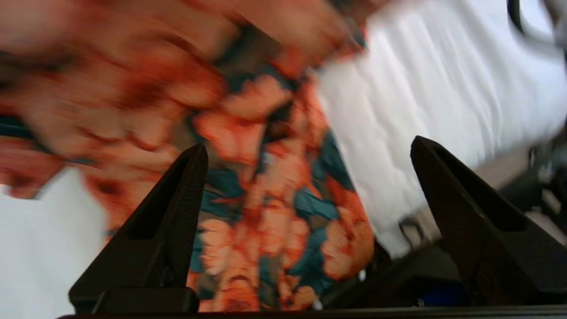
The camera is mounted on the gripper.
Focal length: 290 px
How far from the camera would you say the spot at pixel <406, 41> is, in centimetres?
I'd estimate 43.0 cm.
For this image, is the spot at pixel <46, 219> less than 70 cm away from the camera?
yes
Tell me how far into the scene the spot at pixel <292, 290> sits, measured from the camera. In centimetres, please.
Roughly 40.1 cm from the viewpoint.
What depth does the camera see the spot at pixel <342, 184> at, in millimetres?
About 400 mm.
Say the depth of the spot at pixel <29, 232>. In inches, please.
I'd say 12.4 in.
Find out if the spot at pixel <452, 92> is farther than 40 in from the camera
no
